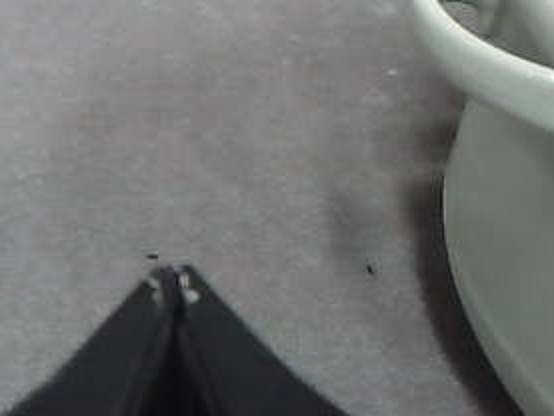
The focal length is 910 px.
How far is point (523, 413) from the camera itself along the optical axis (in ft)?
0.893

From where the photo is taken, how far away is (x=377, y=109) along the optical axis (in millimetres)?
388

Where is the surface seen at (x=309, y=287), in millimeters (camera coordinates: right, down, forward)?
(10, 25, 302)

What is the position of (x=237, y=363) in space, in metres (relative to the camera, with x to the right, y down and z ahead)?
(-0.004, 0.017, 0.102)

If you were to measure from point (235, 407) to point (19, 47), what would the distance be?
0.344 m

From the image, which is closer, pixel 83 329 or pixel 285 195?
pixel 83 329

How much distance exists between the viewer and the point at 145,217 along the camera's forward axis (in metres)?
0.321

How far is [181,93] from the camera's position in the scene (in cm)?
38.5

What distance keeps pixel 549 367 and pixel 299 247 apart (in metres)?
0.103

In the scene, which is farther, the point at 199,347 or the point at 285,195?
the point at 285,195

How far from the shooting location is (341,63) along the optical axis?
417 mm

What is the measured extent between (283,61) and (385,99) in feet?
0.167

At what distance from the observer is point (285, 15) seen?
0.450m

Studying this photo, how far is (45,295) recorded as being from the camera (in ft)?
0.939

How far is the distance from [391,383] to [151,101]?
0.164 m

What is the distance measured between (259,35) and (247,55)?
0.78 inches

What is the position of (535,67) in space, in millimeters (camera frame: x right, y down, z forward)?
(50, -28, 181)

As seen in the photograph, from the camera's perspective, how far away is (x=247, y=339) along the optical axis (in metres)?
0.108

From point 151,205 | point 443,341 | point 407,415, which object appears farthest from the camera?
point 151,205

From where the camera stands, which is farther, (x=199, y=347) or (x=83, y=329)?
(x=83, y=329)

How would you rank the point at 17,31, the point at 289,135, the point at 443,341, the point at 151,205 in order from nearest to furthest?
the point at 443,341, the point at 151,205, the point at 289,135, the point at 17,31

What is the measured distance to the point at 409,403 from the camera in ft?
0.888

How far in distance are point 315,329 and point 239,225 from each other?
0.170 feet
